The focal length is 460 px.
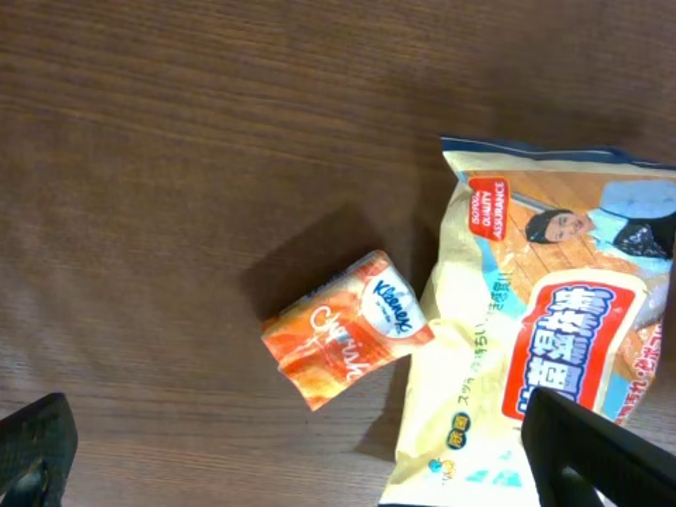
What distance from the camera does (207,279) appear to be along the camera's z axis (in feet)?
0.801

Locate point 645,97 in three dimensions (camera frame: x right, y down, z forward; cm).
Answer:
(16.3, -8.3, 25.5)

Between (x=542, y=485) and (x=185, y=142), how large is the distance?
20.8 centimetres

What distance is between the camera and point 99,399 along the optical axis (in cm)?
25.0

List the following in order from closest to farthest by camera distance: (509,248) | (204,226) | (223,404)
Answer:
(509,248) < (204,226) < (223,404)

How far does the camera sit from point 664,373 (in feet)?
0.956

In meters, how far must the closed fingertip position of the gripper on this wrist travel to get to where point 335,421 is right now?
0.188

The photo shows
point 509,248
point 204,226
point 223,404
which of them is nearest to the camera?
point 509,248

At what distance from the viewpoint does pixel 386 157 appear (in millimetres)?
243

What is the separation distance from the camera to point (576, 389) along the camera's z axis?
0.246m

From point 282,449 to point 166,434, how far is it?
68 millimetres

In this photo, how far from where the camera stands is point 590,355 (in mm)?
241

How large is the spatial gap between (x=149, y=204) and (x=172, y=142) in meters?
0.034

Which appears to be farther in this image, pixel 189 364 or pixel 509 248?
pixel 189 364

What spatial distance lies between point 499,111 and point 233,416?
223mm

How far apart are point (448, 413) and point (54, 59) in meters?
0.273

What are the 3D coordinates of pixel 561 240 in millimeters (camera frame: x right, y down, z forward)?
(99, -6, 211)

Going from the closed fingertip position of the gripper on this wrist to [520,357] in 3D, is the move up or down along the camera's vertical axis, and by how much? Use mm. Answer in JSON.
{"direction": "down", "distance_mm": 20}

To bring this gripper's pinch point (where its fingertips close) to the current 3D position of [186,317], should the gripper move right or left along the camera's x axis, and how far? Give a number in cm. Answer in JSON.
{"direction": "left", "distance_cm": 7.5}

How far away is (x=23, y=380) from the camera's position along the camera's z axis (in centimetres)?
24.2

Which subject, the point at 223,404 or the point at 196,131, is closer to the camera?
the point at 196,131

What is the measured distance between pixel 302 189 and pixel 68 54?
0.133m

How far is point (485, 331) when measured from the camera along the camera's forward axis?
0.794 feet

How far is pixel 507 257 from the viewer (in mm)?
217

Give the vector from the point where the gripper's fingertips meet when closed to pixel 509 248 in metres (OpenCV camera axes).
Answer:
(0.086, -0.036, 0.121)

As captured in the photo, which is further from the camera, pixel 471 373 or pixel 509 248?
pixel 471 373

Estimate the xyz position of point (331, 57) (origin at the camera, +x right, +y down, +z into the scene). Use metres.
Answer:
(-0.003, -0.099, 0.230)
